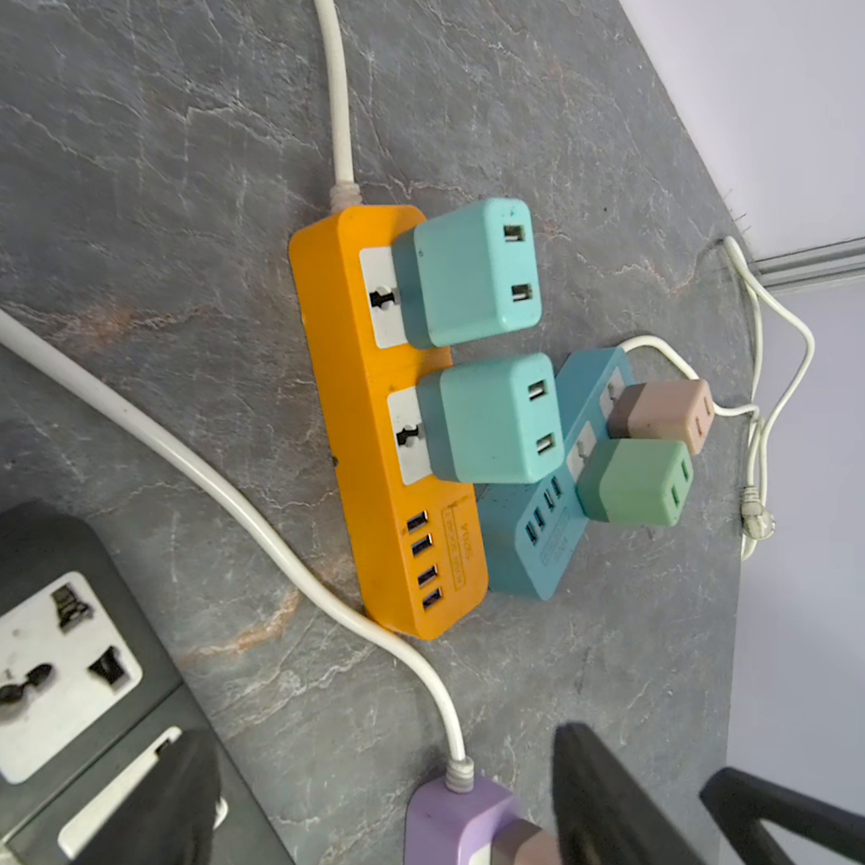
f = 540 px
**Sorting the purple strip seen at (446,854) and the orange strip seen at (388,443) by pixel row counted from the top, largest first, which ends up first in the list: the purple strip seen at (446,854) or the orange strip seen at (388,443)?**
the purple strip

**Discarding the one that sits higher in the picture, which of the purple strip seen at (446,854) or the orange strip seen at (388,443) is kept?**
the purple strip

